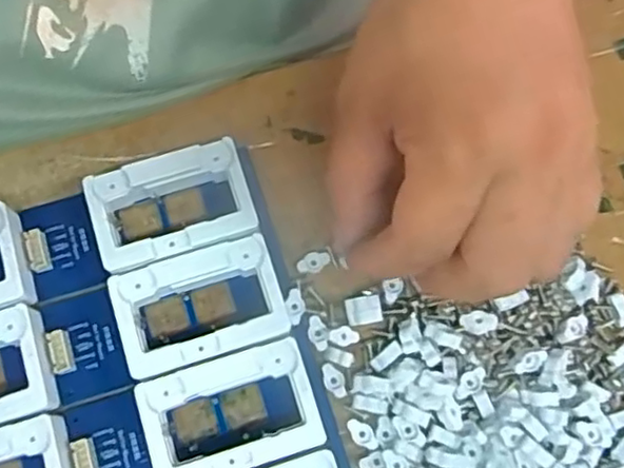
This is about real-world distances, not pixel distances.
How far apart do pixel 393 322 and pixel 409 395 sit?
1.14 inches

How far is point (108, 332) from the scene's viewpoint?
0.849 ft

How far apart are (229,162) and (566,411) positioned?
0.156 meters

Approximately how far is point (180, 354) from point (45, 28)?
13.0cm

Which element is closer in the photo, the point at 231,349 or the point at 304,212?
the point at 231,349

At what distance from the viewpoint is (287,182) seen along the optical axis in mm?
283

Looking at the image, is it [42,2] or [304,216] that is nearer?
[42,2]

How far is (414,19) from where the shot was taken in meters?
0.208

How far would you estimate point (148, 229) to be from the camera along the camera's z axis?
0.273m

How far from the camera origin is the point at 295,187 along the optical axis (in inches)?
11.12

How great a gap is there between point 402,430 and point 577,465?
0.063m

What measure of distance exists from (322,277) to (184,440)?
0.081 metres

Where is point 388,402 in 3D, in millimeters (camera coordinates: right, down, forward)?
(28, 63, 253)

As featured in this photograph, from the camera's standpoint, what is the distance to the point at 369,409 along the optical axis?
0.253 metres

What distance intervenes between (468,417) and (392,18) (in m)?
0.144

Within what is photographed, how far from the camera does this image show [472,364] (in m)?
0.255

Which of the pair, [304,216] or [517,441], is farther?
[304,216]

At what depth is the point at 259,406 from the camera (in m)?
0.255

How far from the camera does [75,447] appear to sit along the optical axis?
24.0cm

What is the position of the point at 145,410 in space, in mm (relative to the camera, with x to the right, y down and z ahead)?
(-59, 63, 237)

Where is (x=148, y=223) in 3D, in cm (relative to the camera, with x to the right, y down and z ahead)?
(-6.7, -0.4, 27.4)
